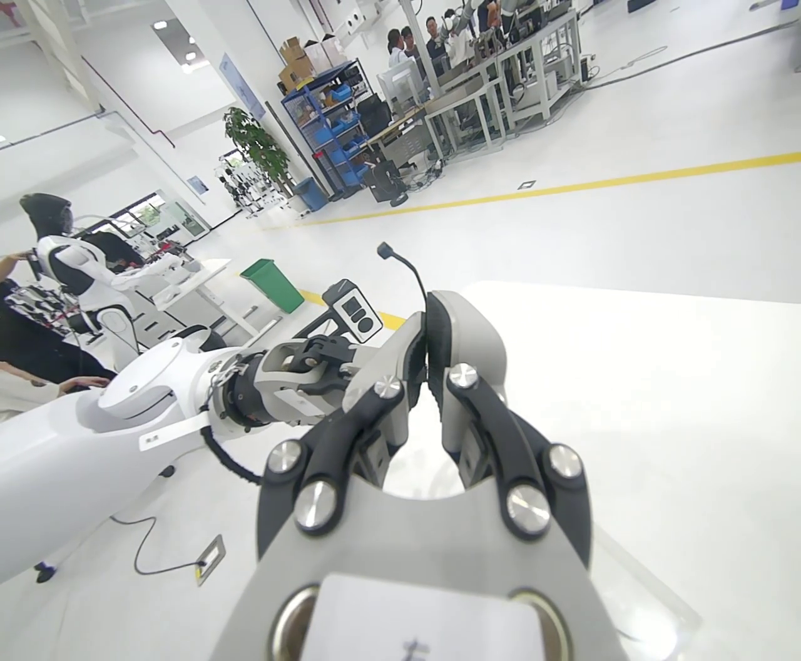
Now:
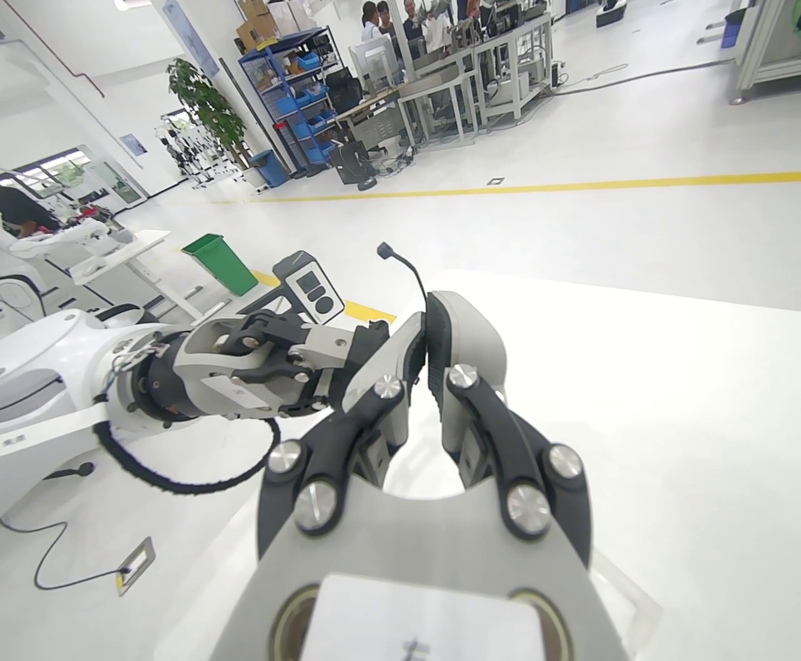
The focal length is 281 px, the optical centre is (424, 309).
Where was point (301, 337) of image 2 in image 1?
[349, 356]
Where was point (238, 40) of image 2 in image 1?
[280, 83]
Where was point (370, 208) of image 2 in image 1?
[402, 222]
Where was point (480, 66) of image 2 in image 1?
[504, 72]
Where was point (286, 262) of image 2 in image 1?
[332, 290]
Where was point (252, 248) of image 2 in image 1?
[298, 269]
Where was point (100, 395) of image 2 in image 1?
[203, 405]
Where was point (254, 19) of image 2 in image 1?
[293, 63]
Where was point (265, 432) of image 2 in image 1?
hidden
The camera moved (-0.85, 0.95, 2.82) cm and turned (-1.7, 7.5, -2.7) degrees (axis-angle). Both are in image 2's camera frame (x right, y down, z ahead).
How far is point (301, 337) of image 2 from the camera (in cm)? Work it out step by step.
Match in image 1: (349, 356)
Lens distortion: small
Without the rotation = (349, 356) rotated by (1.7, -7.5, 2.7) degrees = (306, 345)
Parallax in y = 345 - 337 = 8 px, too small to triangulate
Depth by eye ≈ 16.2 cm
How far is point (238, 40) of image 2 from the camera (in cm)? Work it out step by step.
Match in image 1: (280, 83)
Lens distortion: small
Without the rotation = (280, 83) rotated by (1.7, -7.5, 2.7) degrees = (238, 42)
Parallax in y = 42 - 40 = 2 px, too small to triangulate
Depth by eye ≈ 387.9 cm
